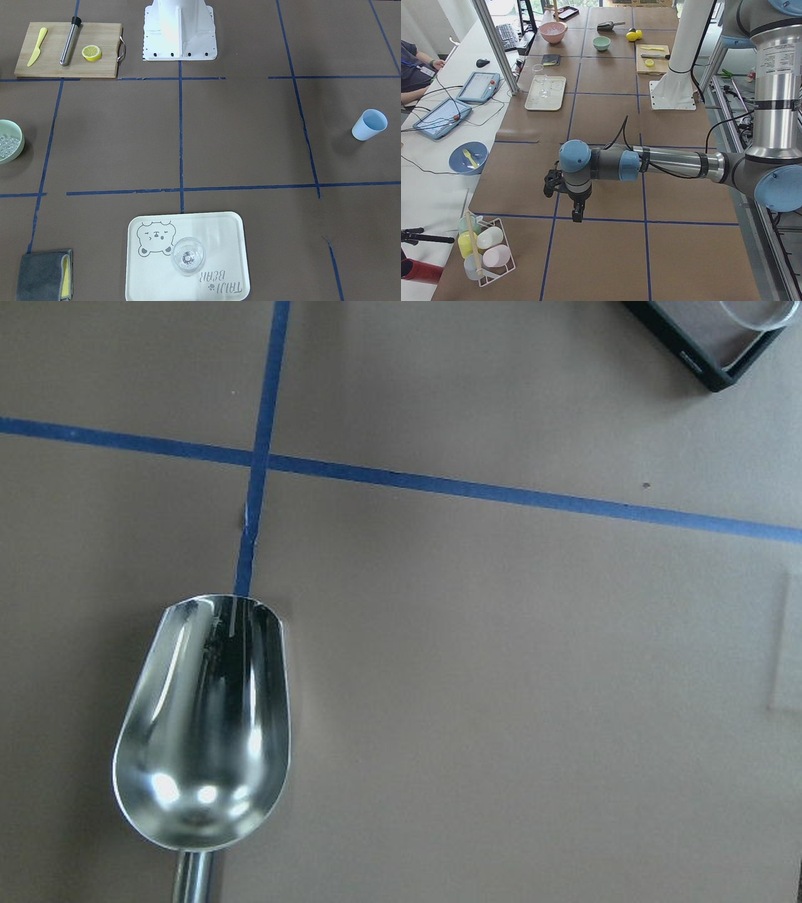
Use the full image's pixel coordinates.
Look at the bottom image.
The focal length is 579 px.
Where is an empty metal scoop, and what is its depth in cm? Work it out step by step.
Pixel: (207, 728)
Edge pixels: (171, 849), (254, 600)
Size in pixels = √((254 - 171)² + (849 - 600)²) = 262 px
True size ≈ 15.0 cm
Distance from the camera = focal length · true size / size in pixels = 579 · 15.0 / 262 = 33.1 cm
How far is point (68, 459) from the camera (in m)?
0.367
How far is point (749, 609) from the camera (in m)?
0.397
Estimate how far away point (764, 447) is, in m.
0.403
